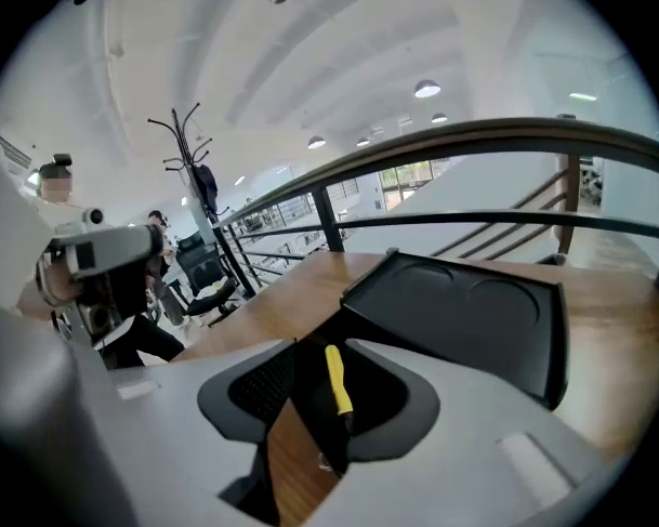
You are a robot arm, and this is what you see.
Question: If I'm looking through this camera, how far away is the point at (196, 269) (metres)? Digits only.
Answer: 1.52

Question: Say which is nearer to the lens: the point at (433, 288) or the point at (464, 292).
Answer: point at (464, 292)

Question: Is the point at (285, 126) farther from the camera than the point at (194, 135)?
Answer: Yes

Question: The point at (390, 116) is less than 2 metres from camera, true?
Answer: No

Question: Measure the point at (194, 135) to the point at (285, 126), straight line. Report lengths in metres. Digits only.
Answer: 2.56

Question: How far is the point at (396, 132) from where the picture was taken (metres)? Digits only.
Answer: 3.94

